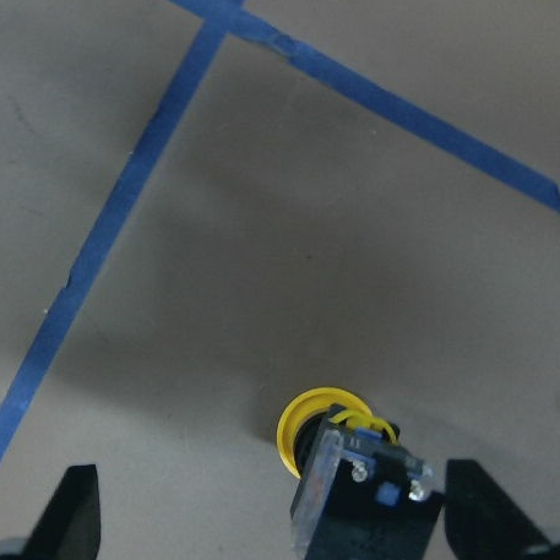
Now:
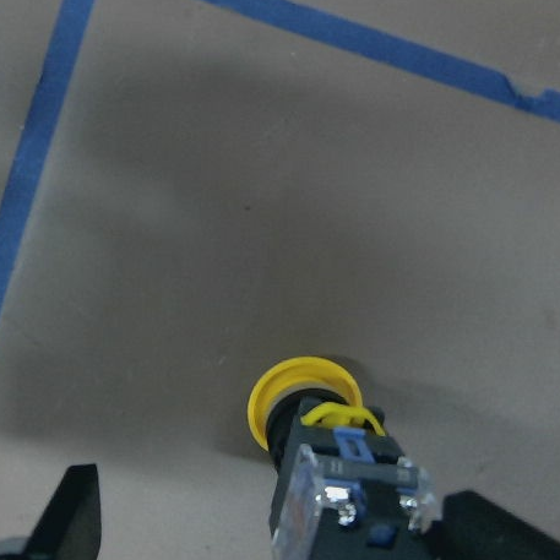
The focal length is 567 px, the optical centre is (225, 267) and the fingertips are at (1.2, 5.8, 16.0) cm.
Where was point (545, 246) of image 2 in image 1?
out of view
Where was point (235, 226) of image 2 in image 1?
[296, 270]
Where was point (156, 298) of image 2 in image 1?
[216, 320]
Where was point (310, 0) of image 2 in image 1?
[397, 90]
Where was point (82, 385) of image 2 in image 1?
[139, 383]
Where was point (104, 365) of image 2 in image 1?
[161, 370]
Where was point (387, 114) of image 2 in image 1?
[447, 198]
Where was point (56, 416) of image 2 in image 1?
[113, 405]
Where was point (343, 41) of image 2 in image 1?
[420, 129]
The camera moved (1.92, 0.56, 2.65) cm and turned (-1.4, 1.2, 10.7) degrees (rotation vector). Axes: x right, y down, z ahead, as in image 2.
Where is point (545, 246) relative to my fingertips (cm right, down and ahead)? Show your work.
In image 1: out of view, so can't triangulate
Depth ≈ 20.2 cm
Right of the camera = (x - centre x) × depth / focal length = (545 - 225) × 20.2 / 567 = 11.4 cm
Down from the camera = (y - centre y) × depth / focal length = (246 - 267) × 20.2 / 567 = -0.7 cm
From the fingertips = (right, down, depth) - fingertips = (11.4, -0.7, 20.2) - (1.2, 5.8, 16.0) = (10.2, -6.5, 4.2) cm
Between the fingers? no
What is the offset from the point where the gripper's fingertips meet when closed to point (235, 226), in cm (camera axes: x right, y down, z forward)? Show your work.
In image 1: (296, 270)
Lens distortion: small
Corrected for the turn = (296, 270) rotated by (1.4, -1.2, -10.7) degrees = (282, 244)
Parallax in x = 282 - 235 = 47 px
Pixels from centre = 282 - 225 = 57 px
Depth = (focal length × move right - pixels from centre × move ahead) / parallax = (567 × 1.92 - 57 × 2.65) / 47 = (1088.64 - 151.05) / 47 = 937.59 / 47 = 19.9 cm
Right of the camera = (x - centre x) × depth / focal length = (235 - 225) × 19.9 / 567 = 0.4 cm
Down from the camera = (y - centre y) × depth / focal length = (226 - 267) × 19.9 / 567 = -1.4 cm
From the fingertips = (right, down, depth) - fingertips = (0.4, -1.4, 19.9) - (1.2, 5.8, 16.0) = (-0.8, -7.2, 3.9) cm
Between the fingers? no
